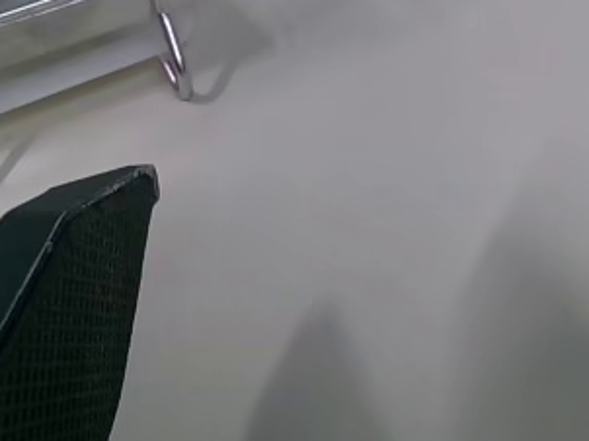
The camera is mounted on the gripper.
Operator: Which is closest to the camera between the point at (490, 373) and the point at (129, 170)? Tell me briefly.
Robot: The point at (129, 170) is the nearer one.
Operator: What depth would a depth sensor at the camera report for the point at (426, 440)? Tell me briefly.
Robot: Close to 11.6 cm.
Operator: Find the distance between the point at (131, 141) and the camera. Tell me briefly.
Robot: 18.2 cm, roughly.
